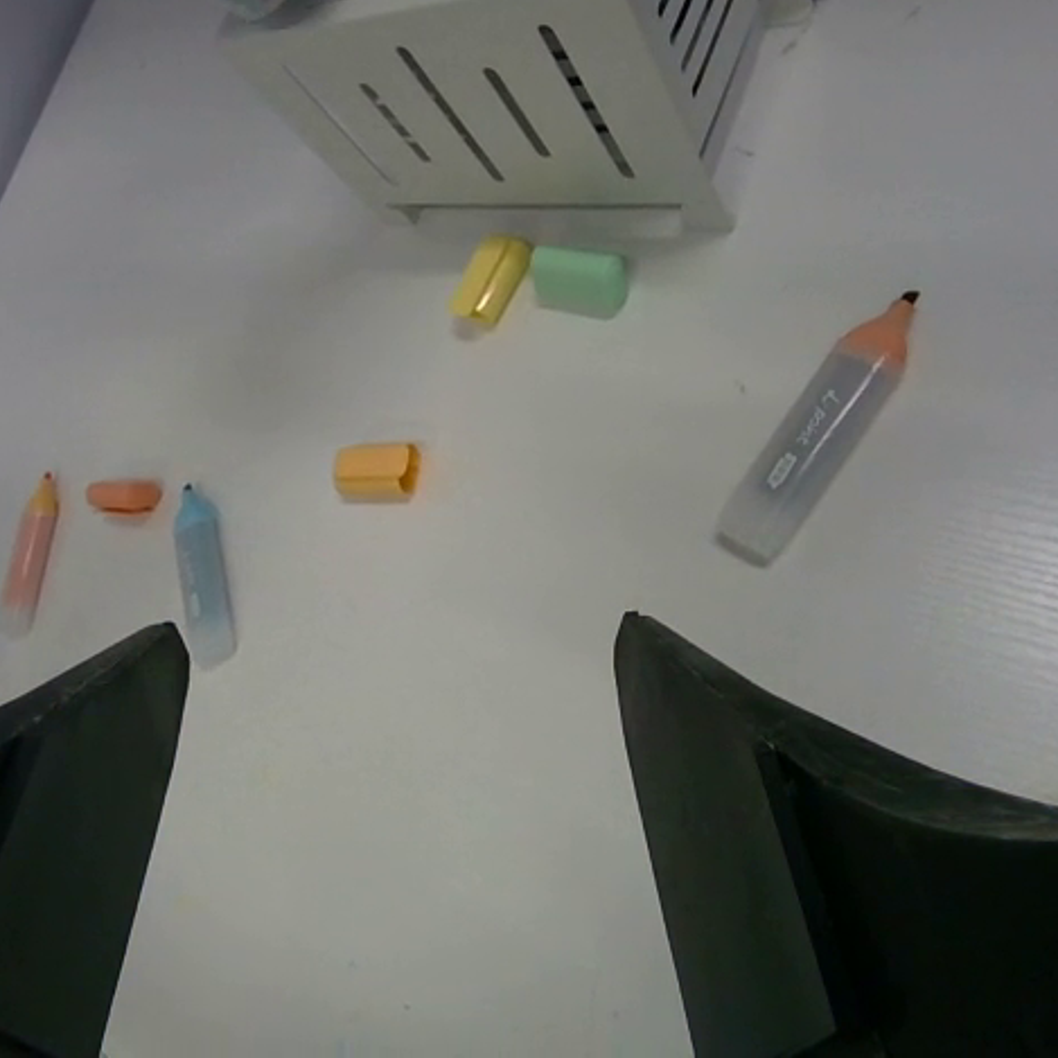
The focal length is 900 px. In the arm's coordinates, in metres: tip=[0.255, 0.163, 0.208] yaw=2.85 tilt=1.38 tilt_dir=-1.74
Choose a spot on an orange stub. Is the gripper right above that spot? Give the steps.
Orange stub: pixel (375, 468)
Where the gripper would land: (726, 795)
Offset right in the picture ~ -0.125 m
Offset up in the picture ~ 0.150 m
Picture right, in the arm's axes = (cos(yaw), sin(yaw)) = (cos(2.85), sin(2.85)) = (-0.958, 0.287)
Picture up, in the arm's axes = (-sin(yaw), cos(yaw)) = (-0.287, -0.958)
Move = offset right * picture right + offset up * picture up = -0.125 * (-0.958, 0.287) + 0.150 * (-0.287, -0.958) = (0.077, -0.180) m
New position = tip + move = (0.255, 0.163) + (0.077, -0.180) = (0.332, -0.017) m
Length of the move = sqrt(0.077**2 + (-0.180)**2) = 0.196 m
Lined up (within 0.02 m)? 0.196 >= 0.02, so no
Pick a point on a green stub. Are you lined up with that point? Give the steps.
Green stub: pixel (580, 280)
Where the gripper would land: (726, 795)
Offset right in the picture ~ -0.019 m
Offset up in the picture ~ 0.203 m
Picture right, in the arm's axes = (cos(yaw), sin(yaw)) = (cos(2.85), sin(2.85)) = (-0.958, 0.287)
Picture up, in the arm's axes = (-sin(yaw), cos(yaw)) = (-0.287, -0.958)
Move = offset right * picture right + offset up * picture up = -0.019 * (-0.958, 0.287) + 0.203 * (-0.287, -0.958) = (-0.040, -0.200) m
New position = tip + move = (0.255, 0.163) + (-0.040, -0.200) = (0.215, -0.037) m
Length of the move = sqrt((-0.040)**2 + (-0.200)**2) = 0.204 m
Lined up (within 0.02 m)? 0.204 >= 0.02, so no
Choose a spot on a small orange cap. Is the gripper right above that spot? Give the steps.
Small orange cap: pixel (122, 497)
Where the gripper would land: (726, 795)
Offset right in the picture ~ -0.296 m
Offset up in the picture ~ 0.186 m
Picture right, in the arm's axes = (cos(yaw), sin(yaw)) = (cos(2.85), sin(2.85)) = (-0.958, 0.287)
Picture up, in the arm's axes = (-sin(yaw), cos(yaw)) = (-0.287, -0.958)
Move = offset right * picture right + offset up * picture up = -0.296 * (-0.958, 0.287) + 0.186 * (-0.287, -0.958) = (0.230, -0.263) m
New position = tip + move = (0.255, 0.163) + (0.230, -0.263) = (0.485, -0.100) m
Length of the move = sqrt(0.230**2 + (-0.263)**2) = 0.349 m
Lined up (within 0.02 m)? 0.349 >= 0.02, so no
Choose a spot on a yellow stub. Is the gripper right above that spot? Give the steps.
Yellow stub: pixel (488, 280)
Where the gripper would land: (726, 795)
Offset right in the picture ~ -0.062 m
Offset up in the picture ~ 0.225 m
Picture right, in the arm's axes = (cos(yaw), sin(yaw)) = (cos(2.85), sin(2.85)) = (-0.958, 0.287)
Picture up, in the arm's axes = (-sin(yaw), cos(yaw)) = (-0.287, -0.958)
Move = offset right * picture right + offset up * picture up = -0.062 * (-0.958, 0.287) + 0.225 * (-0.287, -0.958) = (-0.005, -0.233) m
New position = tip + move = (0.255, 0.163) + (-0.005, -0.233) = (0.250, -0.070) m
Length of the move = sqrt((-0.005)**2 + (-0.233)**2) = 0.233 m
Lined up (within 0.02 m)? 0.233 >= 0.02, so no
